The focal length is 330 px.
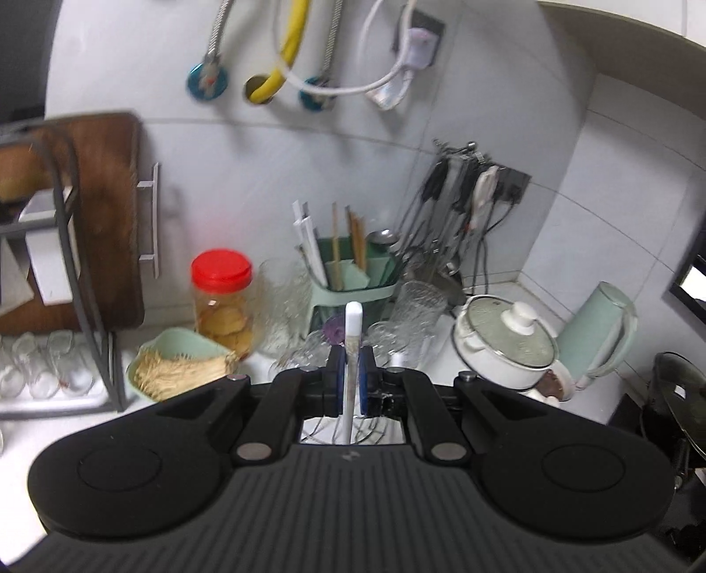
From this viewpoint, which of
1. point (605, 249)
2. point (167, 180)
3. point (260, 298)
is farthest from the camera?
point (605, 249)

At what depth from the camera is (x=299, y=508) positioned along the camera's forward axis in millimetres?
45

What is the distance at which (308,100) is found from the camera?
424 millimetres

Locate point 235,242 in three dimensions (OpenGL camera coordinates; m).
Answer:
(-0.187, 0.059, -0.514)

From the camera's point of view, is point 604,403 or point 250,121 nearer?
point 250,121

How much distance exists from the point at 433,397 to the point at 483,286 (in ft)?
3.13

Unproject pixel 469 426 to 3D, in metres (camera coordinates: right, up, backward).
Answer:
(0.032, -0.040, -0.080)

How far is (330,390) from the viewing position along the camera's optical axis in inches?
3.98

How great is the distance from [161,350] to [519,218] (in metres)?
0.95

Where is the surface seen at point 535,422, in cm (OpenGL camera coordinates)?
(4.3, -3.4, -6.4)

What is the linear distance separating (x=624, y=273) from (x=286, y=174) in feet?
3.16

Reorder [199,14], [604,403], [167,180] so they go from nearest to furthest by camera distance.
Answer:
[199,14], [167,180], [604,403]

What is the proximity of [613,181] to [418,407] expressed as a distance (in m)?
1.07

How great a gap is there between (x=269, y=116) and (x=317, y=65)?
103 mm

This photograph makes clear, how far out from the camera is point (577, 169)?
2.757 ft

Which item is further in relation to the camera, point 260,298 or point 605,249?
point 605,249

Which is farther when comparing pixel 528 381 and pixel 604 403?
pixel 604 403

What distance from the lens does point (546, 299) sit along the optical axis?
996mm

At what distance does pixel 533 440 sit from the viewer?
0.06 m

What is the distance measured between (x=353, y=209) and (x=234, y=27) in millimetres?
371

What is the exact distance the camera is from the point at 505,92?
0.59 metres

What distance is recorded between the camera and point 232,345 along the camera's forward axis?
485 mm

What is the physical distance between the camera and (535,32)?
515 millimetres
